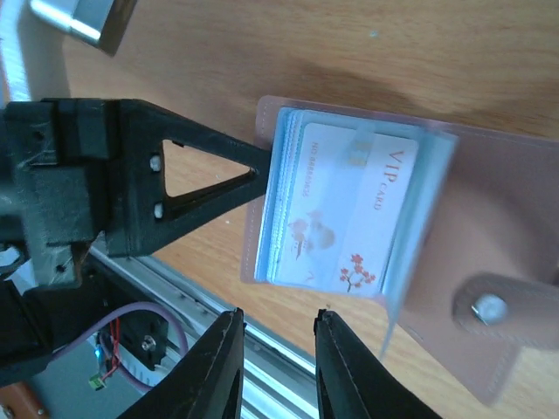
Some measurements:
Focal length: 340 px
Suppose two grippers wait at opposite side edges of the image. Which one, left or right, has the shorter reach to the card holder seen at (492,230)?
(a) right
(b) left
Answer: a
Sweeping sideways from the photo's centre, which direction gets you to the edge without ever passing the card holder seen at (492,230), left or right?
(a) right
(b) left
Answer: b
